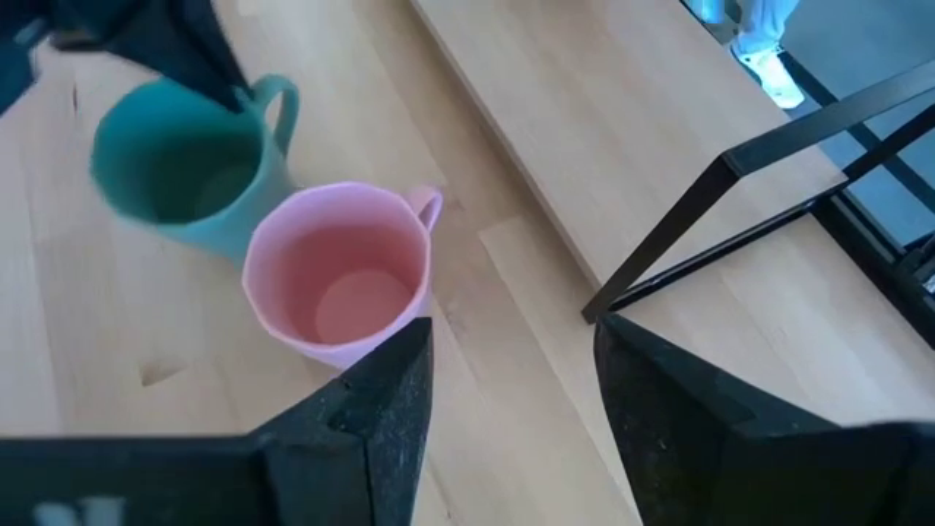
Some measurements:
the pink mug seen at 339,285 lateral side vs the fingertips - Left
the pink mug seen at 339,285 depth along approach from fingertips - 19.9cm
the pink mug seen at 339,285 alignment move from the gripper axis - 9.8cm left; 7.0cm down
